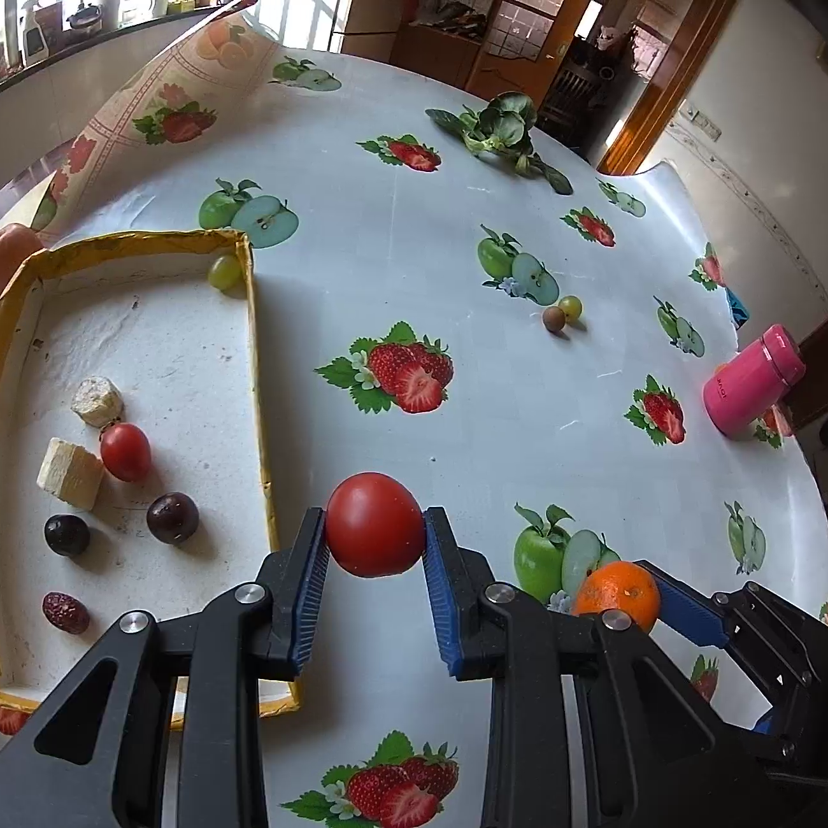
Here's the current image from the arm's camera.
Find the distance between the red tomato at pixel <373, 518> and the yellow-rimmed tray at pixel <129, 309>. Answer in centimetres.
24.7
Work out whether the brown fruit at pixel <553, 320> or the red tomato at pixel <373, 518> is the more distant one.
brown fruit
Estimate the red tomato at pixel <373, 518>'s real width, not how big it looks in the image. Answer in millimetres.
28
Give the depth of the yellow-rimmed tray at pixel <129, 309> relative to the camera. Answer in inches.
9.4
